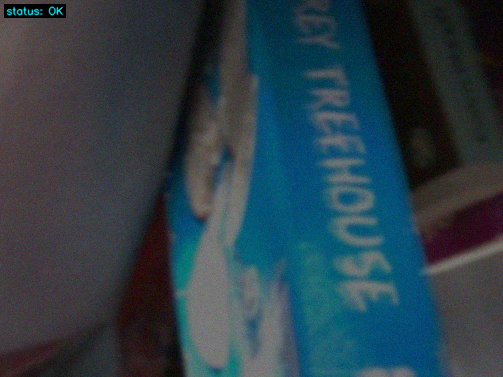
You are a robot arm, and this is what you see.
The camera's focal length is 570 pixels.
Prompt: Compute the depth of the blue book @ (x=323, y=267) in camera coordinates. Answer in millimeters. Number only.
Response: 92

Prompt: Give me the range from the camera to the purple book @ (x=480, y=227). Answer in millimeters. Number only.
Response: 165

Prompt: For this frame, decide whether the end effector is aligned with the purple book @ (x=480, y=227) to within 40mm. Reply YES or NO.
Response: NO

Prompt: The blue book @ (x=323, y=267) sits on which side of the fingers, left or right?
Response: right

